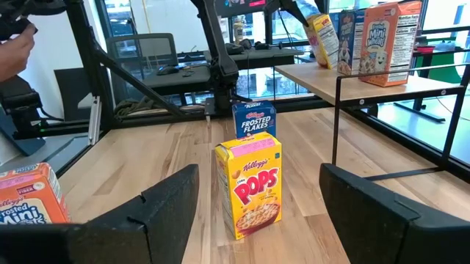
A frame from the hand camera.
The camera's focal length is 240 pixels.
### How does the arm need to move the fingertips, in the gripper frame, to reach the orange box at 31,197, in mm? Positive means right and down and forward.
(-236, 100, 118)

### gripper pushed 100 mm where it points... still short of the yellow cereal box at 248,155? Reply YES or NO.
YES

### Can you tell how far the blue cereal box at 253,114 is from the camera, in mm?
424

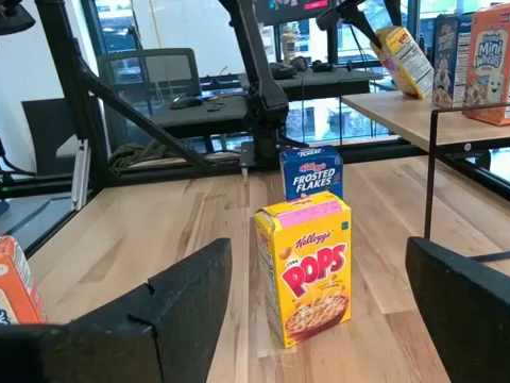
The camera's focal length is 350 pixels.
### gripper pushed 300 mm where it points... still short of the yellow cereal box at 303,225? Reply YES or NO.
NO

### Can you tell how far the blue cereal box at 310,165 is from the camera, in mm?
424

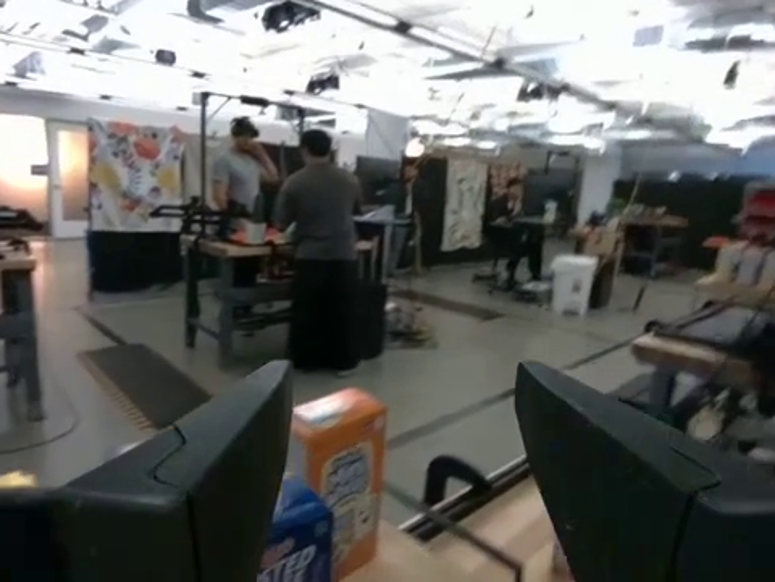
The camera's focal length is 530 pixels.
### gripper pushed 230 mm where it points... still short of the blue box at 297,556? Reply YES or NO.
NO

### Can you tell how far the orange box at 336,451 is from the camera, in mm?
345

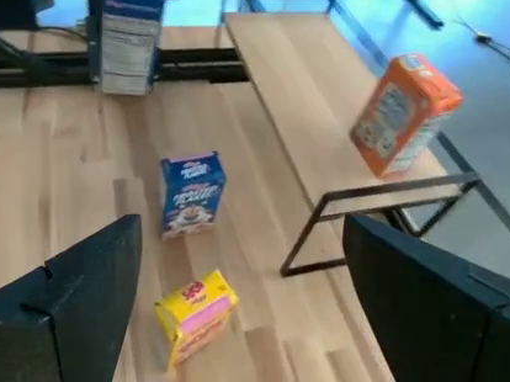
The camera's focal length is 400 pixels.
### gripper pushed 200 mm where it points... still short of the orange box at 414,100? Reply YES or NO.
YES

### Can you tell how far the blue cereal box at 195,179 is from the camera, in mm?
466

